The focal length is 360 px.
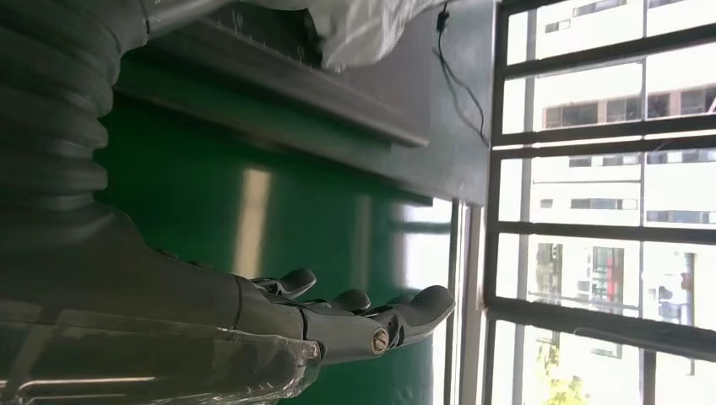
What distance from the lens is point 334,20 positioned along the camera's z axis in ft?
0.67

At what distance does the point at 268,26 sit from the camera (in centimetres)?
21.5

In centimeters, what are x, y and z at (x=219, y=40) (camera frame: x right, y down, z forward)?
(-7.2, -8.8, 19.1)

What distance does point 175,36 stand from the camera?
0.570 ft

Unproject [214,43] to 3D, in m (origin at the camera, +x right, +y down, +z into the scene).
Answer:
(-0.074, -0.086, 0.189)

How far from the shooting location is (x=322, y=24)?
0.21 m

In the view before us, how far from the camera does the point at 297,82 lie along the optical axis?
0.24 m

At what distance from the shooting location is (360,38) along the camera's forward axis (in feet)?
0.71

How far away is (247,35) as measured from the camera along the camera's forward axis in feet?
0.67

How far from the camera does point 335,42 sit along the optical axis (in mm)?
213

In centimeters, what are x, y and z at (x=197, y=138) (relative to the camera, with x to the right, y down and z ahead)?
(-11.4, -4.9, 26.0)

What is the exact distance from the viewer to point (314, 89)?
249 millimetres
